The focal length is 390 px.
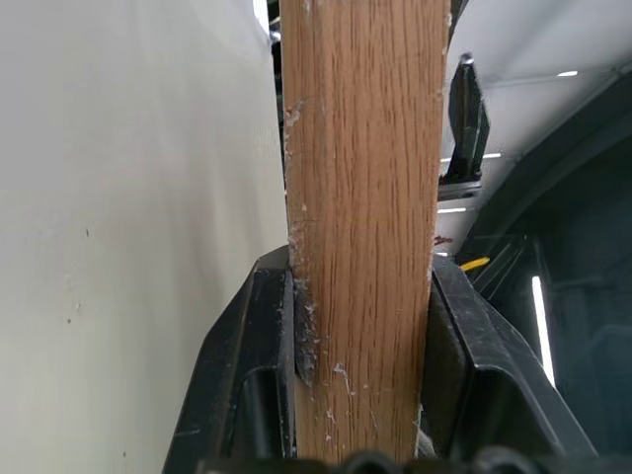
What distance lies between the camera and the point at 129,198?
0.591 feet

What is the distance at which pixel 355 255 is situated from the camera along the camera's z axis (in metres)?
0.070

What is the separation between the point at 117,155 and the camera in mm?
172

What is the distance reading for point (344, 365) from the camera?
0.075m

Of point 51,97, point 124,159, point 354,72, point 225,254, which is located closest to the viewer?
point 354,72

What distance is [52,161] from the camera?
5.33 inches

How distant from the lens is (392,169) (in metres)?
0.068

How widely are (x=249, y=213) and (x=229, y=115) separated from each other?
0.093 meters

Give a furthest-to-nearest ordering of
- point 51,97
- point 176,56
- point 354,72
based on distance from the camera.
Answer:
point 176,56 > point 51,97 > point 354,72

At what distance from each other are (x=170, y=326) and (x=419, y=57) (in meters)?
0.187

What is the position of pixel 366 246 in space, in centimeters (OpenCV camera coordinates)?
(0.9, 0.1, 6.9)

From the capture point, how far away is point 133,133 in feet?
0.613

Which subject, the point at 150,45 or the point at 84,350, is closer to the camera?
the point at 84,350

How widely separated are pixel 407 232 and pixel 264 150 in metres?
0.401

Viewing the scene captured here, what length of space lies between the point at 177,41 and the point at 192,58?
21mm

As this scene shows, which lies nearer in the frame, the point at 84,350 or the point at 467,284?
the point at 467,284

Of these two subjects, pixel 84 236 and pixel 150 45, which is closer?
pixel 84 236

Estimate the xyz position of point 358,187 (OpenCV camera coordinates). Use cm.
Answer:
(0.8, -0.9, 6.8)

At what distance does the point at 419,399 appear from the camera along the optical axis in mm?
77

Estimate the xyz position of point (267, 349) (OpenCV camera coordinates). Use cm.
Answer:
(-0.8, 1.7, 6.1)

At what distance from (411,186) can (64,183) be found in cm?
13.0

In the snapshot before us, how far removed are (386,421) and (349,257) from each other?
0.119 feet

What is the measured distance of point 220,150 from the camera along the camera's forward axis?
305 mm
